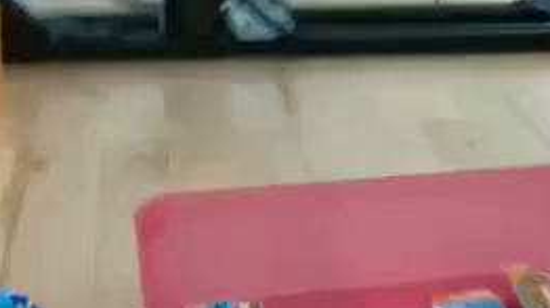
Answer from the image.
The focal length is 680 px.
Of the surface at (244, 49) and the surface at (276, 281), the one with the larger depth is the surface at (244, 49).
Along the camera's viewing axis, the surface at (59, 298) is 347 millimeters out.
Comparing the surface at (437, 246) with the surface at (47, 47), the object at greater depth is the surface at (47, 47).
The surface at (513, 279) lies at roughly 359 millimeters from the camera.
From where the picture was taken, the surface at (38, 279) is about 357 millimeters away.
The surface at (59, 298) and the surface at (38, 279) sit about 19 millimeters from each other.
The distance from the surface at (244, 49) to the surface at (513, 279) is 326 millimeters.
